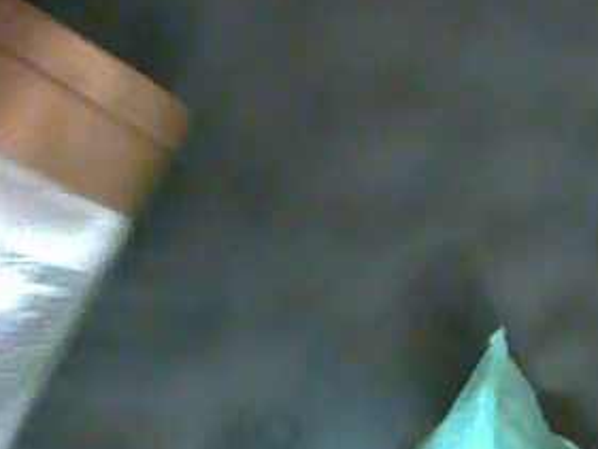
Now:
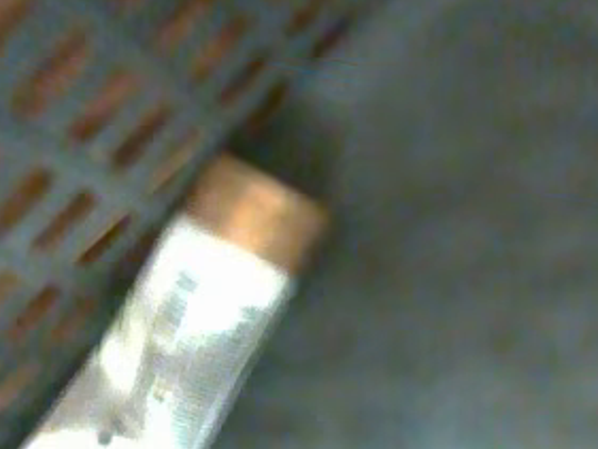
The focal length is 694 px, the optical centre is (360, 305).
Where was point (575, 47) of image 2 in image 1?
out of view
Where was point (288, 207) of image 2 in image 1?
[115, 96]
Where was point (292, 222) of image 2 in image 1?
[123, 123]
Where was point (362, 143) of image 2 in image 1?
[234, 1]
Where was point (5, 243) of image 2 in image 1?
out of view
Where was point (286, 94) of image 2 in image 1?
out of view
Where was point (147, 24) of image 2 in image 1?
out of view
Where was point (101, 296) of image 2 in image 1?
out of view
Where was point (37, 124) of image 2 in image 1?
out of view
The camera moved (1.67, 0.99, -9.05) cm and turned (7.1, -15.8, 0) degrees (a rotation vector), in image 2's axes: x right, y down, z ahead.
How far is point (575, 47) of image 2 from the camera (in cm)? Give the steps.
Same point in image 1: out of view, so can't triangulate
Depth by eye ≈ 26.2 cm
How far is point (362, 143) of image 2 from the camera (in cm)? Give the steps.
Same point in image 1: (234, 1)
Lens distortion: small
Corrected for the turn = (234, 1) rotated by (-7.1, 15.8, 0) degrees = (428, 102)
Parallax in x = 428 - 362 = 66 px
Pixels from centre = 428 - 360 = 68 px
Depth = (focal length · move right - pixels from centre · move ahead) / parallax = (694 · 1.67 - 68 · (-9.05)) / 66 = (1158.98 - (-615.4)) / 66 = 1774.38 / 66 = 26.9 cm
